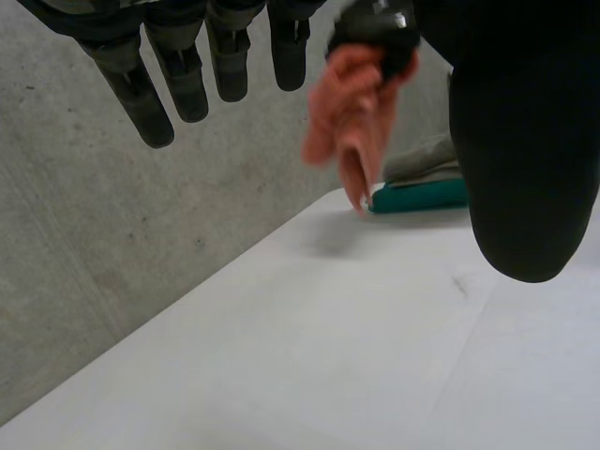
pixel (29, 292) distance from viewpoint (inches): 21.8
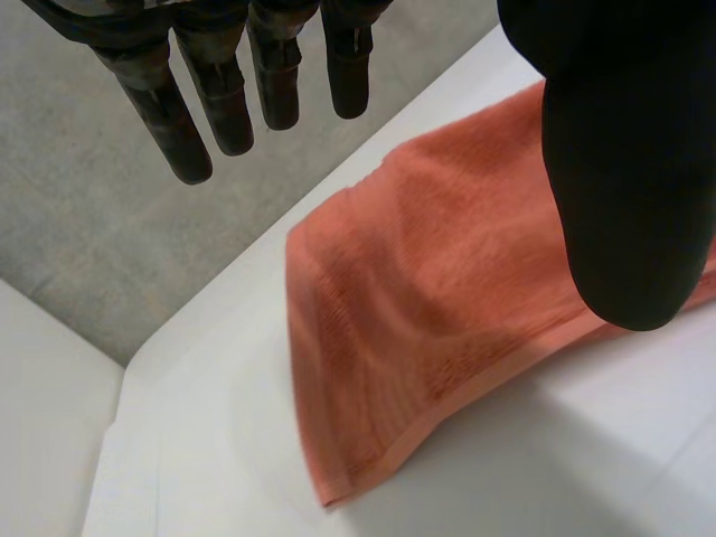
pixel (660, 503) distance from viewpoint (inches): 4.9
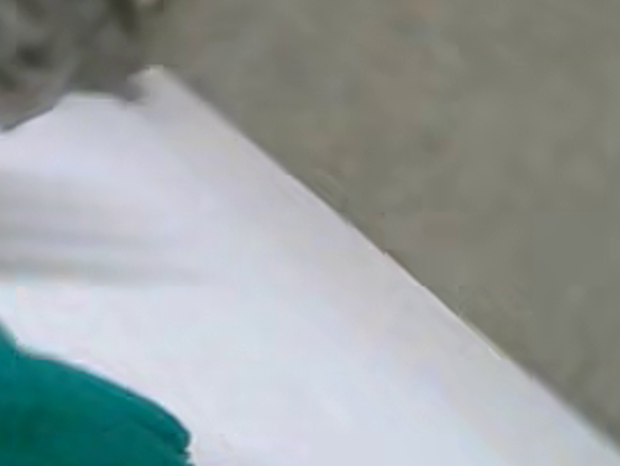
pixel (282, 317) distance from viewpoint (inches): 20.9
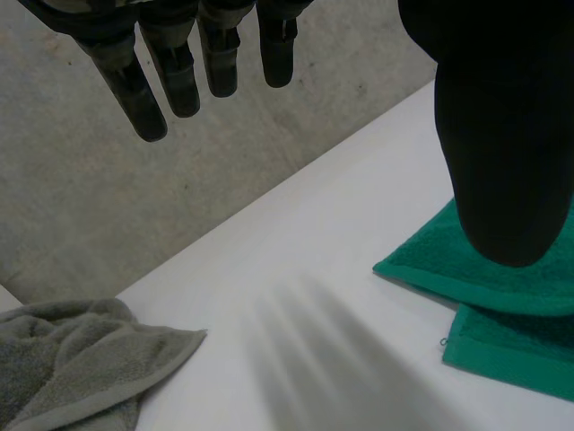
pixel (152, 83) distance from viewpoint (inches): 24.5
